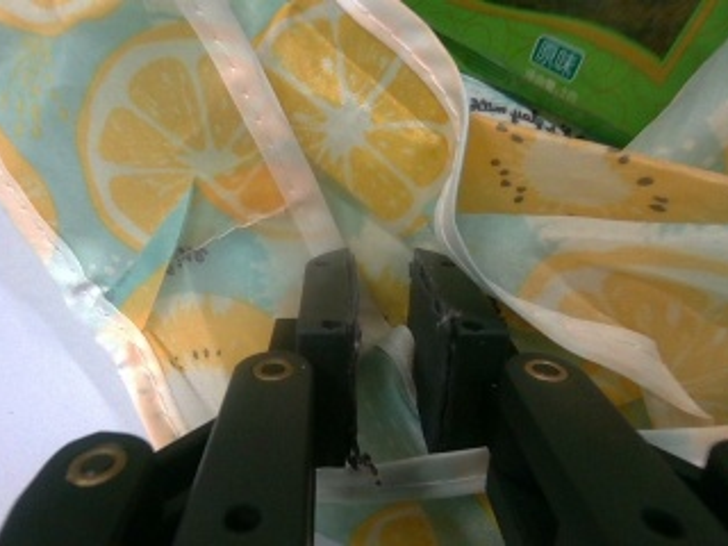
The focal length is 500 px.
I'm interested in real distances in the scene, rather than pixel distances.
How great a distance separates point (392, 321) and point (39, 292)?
0.077m

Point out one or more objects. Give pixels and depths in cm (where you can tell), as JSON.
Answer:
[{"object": "green packet", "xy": [633, 46]}, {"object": "lemon-print bag", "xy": [189, 146], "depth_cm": 12.0}]

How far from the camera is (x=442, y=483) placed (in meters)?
0.083

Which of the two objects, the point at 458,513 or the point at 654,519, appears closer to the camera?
the point at 654,519

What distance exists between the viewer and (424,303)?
0.292ft

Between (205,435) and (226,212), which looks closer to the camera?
(205,435)

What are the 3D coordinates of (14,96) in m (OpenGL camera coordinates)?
(-0.090, 0.046, -0.121)

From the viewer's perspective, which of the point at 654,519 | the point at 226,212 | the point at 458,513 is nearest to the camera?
the point at 654,519

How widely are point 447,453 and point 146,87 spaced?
10.6 cm

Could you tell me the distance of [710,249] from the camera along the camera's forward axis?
0.094m

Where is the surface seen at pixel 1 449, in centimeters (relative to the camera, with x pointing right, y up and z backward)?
(-7.8, -3.8, -10.1)

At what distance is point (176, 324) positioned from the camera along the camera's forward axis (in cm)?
10.6

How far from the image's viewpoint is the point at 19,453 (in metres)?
0.101

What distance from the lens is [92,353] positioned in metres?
0.096

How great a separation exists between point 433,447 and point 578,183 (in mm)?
59

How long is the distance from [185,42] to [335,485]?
0.102m

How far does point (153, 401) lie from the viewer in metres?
0.094

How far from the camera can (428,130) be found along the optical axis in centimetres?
10.3
